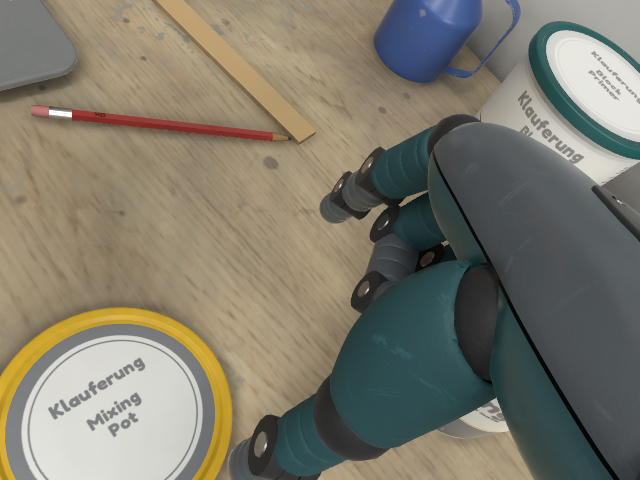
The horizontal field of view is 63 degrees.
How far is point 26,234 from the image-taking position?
296 mm

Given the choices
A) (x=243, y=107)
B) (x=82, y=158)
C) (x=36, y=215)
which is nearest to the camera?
(x=36, y=215)

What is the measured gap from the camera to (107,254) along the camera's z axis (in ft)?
1.011

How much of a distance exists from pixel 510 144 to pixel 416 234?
61 mm

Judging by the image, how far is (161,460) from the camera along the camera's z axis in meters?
0.260

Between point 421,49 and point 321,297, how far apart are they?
0.841 ft

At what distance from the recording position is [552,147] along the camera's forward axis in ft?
1.242

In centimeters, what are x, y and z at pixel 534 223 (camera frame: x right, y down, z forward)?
(3.9, -0.3, 9.5)

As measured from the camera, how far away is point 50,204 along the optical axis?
31.0 cm

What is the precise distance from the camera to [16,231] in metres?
0.295

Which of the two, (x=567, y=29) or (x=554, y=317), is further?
(x=567, y=29)

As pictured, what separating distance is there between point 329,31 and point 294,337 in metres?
0.306

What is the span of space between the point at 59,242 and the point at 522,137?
26.7 centimetres

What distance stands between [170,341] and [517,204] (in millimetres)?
233

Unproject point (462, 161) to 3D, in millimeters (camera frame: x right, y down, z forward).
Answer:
(32, -18, 118)

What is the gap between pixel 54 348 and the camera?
0.873 feet

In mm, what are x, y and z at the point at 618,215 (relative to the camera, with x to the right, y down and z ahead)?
(55, -4, 97)

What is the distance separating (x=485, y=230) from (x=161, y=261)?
252 millimetres

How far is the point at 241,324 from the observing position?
1.044 ft

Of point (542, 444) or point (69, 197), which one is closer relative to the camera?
point (542, 444)

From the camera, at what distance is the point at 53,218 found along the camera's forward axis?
0.307 metres

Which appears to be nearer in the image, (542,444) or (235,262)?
(542,444)

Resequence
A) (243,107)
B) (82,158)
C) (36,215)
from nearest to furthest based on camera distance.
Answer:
(36,215) < (82,158) < (243,107)
